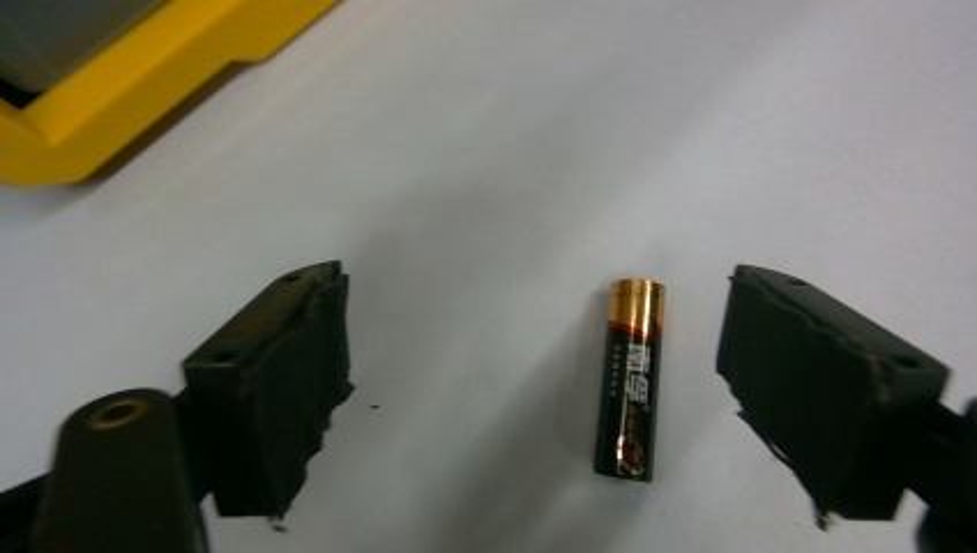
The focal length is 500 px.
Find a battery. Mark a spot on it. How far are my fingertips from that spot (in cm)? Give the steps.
Where the fingertips would meet: pixel (531, 310), depth ≈ 11.4 cm
Battery: pixel (637, 314), depth ≈ 12.7 cm
Forward = object depth − fingertip depth = 12.7 − 11.4 = 1.3 cm
Right of the fingertips ≈ 2.8 cm
Down from the fingertips ≈ 0.2 cm
Total distance = √(forward² + right² + down²) = √(1.3² + 2.8² + 0.2²) = 3.1 cm
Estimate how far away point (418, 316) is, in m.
0.142
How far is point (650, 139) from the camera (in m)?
0.154
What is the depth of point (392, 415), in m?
0.135
